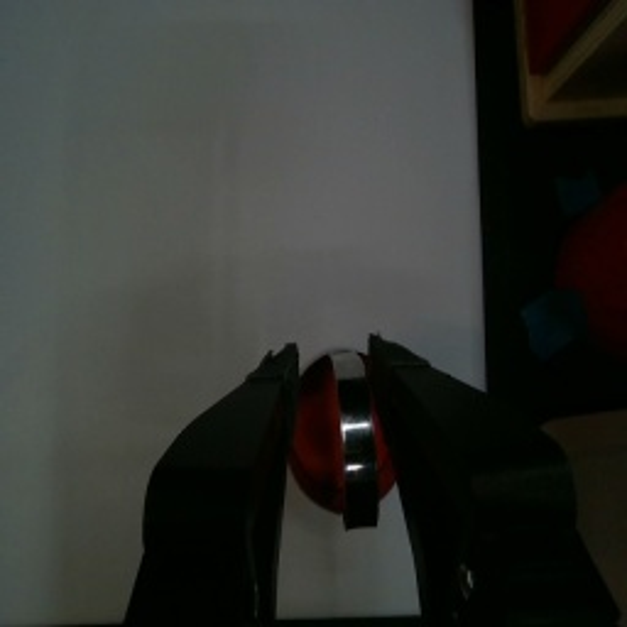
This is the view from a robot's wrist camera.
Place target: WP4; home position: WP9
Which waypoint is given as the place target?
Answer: The place target is WP4.
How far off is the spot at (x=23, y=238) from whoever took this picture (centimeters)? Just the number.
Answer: 20.2
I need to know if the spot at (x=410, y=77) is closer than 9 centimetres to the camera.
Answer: no
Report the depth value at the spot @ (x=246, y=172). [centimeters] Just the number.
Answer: 20.6
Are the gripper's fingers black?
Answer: Yes, the gripper's fingers are black.
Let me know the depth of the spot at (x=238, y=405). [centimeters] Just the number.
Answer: 9.6
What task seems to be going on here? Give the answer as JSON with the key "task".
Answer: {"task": "gripping or picking up a small object"}
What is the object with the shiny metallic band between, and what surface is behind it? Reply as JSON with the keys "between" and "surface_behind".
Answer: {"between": "the two black gripper fingers", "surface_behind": "a plain white or light grey surface"}
